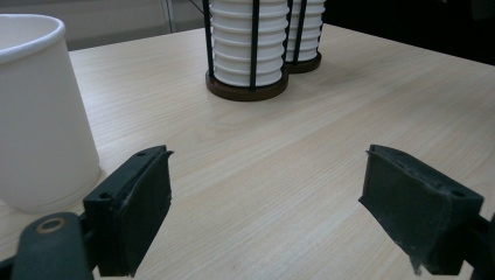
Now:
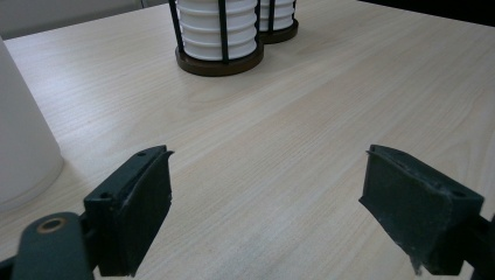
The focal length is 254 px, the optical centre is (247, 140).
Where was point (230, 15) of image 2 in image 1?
[261, 47]
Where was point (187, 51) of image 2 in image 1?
[216, 76]
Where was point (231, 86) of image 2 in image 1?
[256, 112]
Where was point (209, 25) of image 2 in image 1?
[240, 54]
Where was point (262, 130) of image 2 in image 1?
[284, 155]
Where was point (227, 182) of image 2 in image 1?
[250, 203]
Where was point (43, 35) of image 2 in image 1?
[86, 52]
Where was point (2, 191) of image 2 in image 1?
[50, 193]
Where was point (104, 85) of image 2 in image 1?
[138, 102]
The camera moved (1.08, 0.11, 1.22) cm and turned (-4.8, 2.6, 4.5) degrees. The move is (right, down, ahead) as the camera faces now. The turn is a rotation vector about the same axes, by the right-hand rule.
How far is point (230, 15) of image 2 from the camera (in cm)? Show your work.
Same point in image 1: (261, 47)
Lens distortion: small
Without the rotation = (261, 47) rotated by (4.8, -2.6, -4.5) degrees = (241, 22)
Parallax in x = 241 - 230 = 11 px
Pixels from centre = 241 - 247 = -6 px
Depth = (focal length * move right - pixels from centre * move ahead) / parallax = (254 * 1.08 - (-6) * 1.22) / 11 = (274.32 - (-7.32)) / 11 = 281.64 / 11 = 25.6 cm
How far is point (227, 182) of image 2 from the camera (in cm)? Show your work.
Same point in image 1: (250, 203)
Lens distortion: small
Without the rotation = (250, 203) rotated by (4.8, -2.6, -4.5) degrees = (243, 181)
Parallax in x = 243 - 227 = 16 px
Pixels from centre = 243 - 247 = -4 px
Depth = (focal length * move right - pixels from centre * move ahead) / parallax = (254 * 1.08 - (-4) * 1.22) / 16 = (274.32 - (-4.88)) / 16 = 279.2 / 16 = 17.4 cm
